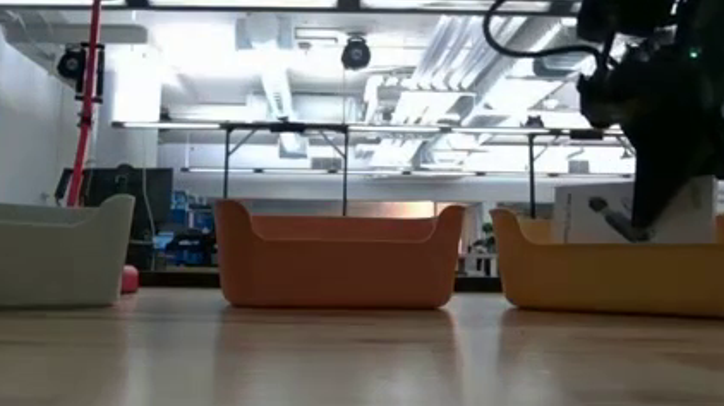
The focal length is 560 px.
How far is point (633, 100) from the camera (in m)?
0.447
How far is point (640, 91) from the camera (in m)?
0.380
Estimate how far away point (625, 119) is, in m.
0.491
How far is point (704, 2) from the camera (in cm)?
43.1
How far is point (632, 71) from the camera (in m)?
0.388
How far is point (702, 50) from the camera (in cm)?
42.2
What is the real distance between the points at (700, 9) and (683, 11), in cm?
1.7
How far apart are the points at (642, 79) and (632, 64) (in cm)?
1.5
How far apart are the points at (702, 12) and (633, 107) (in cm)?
8.2
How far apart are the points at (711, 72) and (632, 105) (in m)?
0.061
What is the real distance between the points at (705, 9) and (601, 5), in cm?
7.3
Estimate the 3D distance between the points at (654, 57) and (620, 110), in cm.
4.9
